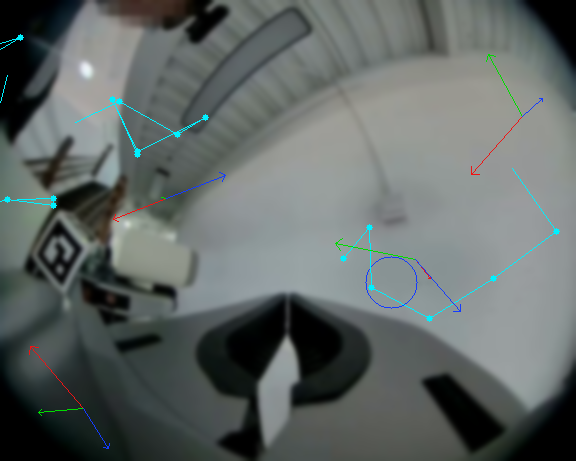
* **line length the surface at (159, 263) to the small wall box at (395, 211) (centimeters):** 56
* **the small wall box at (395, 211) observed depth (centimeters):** 37
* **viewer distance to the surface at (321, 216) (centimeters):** 58
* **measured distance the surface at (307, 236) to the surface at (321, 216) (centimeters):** 10
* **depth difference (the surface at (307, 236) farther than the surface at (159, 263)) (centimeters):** 45
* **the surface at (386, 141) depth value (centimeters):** 47
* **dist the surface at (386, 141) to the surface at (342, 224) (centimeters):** 42
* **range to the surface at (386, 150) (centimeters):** 47
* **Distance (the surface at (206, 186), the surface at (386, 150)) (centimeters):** 193
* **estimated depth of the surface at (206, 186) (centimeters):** 168
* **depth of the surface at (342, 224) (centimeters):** 52
